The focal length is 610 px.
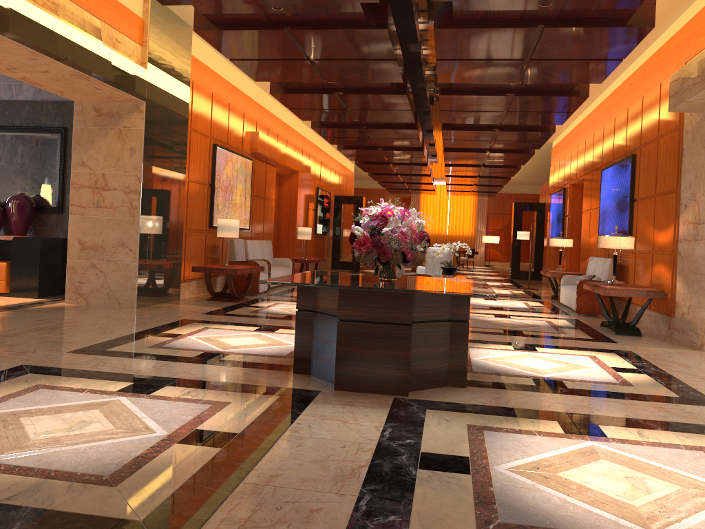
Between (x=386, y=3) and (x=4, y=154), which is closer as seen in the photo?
(x=386, y=3)

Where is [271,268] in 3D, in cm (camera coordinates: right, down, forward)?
(-159, 57, 1199)

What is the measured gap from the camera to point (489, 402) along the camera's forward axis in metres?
4.12

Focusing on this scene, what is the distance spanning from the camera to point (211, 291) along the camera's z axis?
935 centimetres

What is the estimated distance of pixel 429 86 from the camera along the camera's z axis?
12159 millimetres

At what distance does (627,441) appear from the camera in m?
3.41

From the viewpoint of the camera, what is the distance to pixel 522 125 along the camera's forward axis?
11685mm

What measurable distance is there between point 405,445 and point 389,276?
182 cm

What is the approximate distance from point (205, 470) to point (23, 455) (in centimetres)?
85

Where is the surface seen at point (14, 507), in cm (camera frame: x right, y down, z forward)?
(-126, 100, 227)

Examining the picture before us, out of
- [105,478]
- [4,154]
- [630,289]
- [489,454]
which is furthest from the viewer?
[4,154]

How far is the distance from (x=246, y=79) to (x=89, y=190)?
16.1 feet

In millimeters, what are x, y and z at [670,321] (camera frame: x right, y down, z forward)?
(4086, 1044, 7844)

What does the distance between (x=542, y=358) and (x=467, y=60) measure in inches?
145

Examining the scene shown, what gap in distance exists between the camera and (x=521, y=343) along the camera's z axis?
22.0ft

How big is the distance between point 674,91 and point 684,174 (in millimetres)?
1114

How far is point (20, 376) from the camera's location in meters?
4.23

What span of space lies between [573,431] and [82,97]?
23.5 feet

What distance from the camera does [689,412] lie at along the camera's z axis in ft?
13.4

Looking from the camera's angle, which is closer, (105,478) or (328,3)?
(105,478)

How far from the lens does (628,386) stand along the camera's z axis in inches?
189

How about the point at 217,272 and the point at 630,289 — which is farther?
the point at 217,272

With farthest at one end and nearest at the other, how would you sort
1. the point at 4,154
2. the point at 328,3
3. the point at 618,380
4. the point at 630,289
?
the point at 4,154 → the point at 630,289 → the point at 328,3 → the point at 618,380
